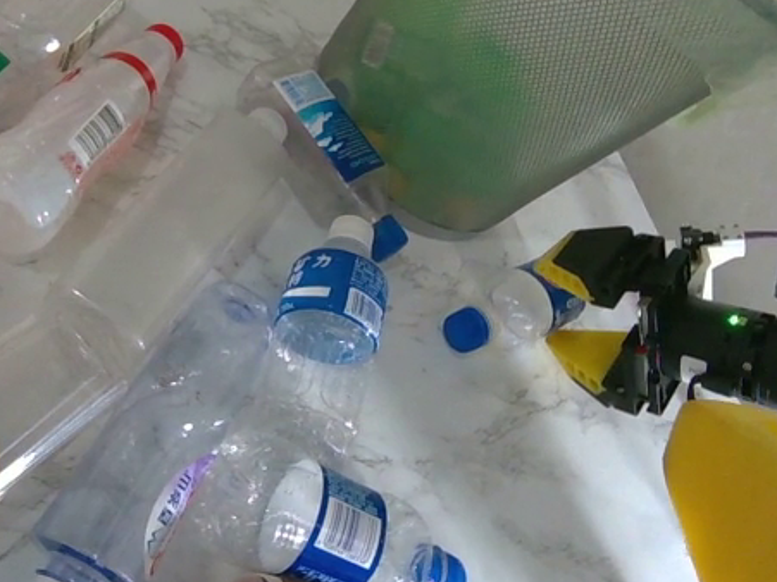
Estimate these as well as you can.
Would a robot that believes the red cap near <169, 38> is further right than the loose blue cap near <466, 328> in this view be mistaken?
Yes
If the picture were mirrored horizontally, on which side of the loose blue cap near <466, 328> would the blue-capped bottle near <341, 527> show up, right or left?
Right
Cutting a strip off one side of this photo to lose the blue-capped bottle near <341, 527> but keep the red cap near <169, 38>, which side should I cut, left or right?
Right
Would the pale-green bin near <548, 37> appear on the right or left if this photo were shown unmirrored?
Right
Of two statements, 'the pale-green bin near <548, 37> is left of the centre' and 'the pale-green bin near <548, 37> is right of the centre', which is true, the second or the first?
The second
